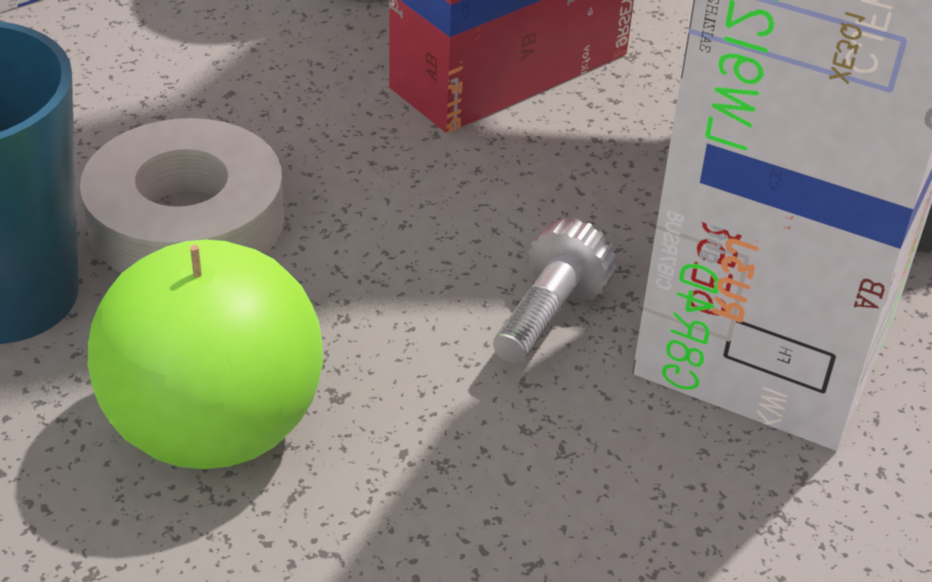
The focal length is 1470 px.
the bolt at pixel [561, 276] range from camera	480 mm
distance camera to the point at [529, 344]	462 mm
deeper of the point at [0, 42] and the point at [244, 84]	the point at [244, 84]
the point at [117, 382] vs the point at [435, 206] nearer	the point at [117, 382]
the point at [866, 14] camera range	361 mm
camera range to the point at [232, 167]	516 mm
